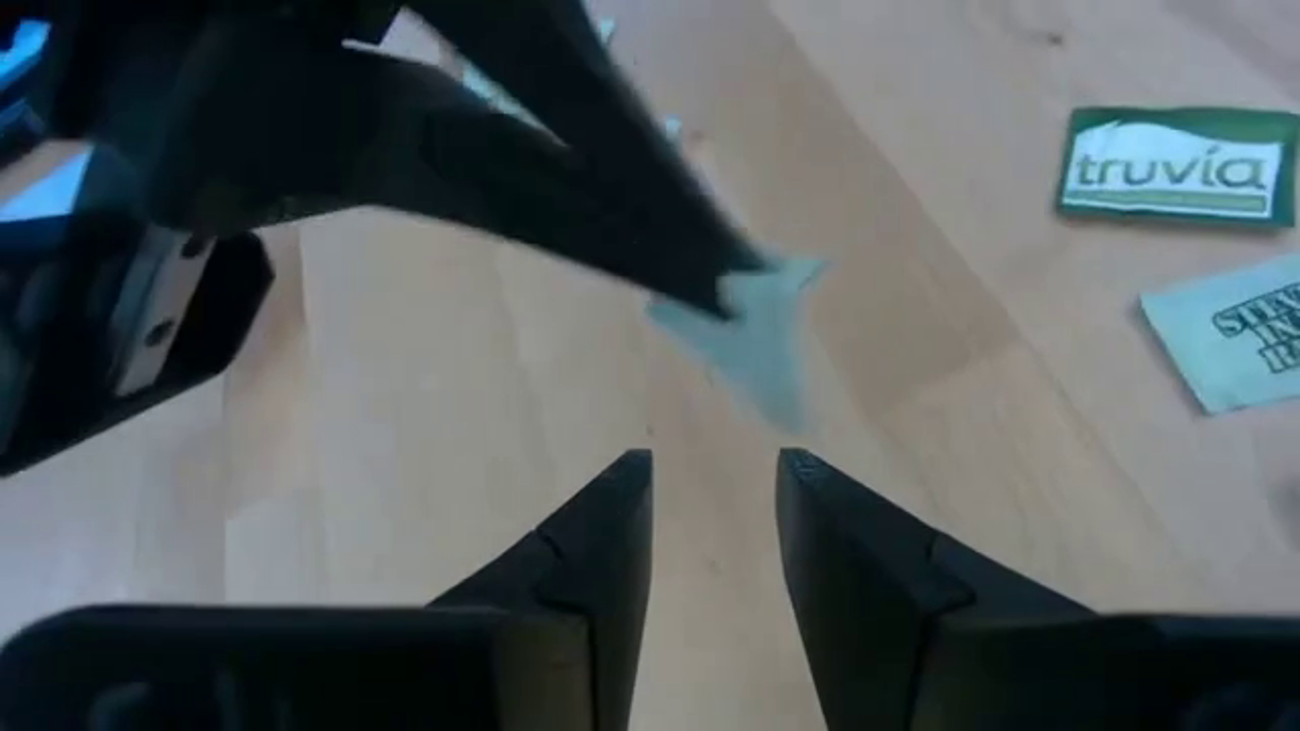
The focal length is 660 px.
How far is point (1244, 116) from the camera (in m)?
0.179
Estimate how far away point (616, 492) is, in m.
0.087
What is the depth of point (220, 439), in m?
0.287
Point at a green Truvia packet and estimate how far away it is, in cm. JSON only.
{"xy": [1193, 163], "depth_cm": 17.8}
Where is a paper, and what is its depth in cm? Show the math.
Location: (1225, 317)
Opposite edges: (1218, 274), (1254, 403)
Span in the image = √((1254 - 1218)² + (403 - 274)²) = 134 px
Real span ≈ 3.4 cm
Distance from the camera = focal length × real span / span in the image = 660 × 3.4 / 134 = 16.7 cm
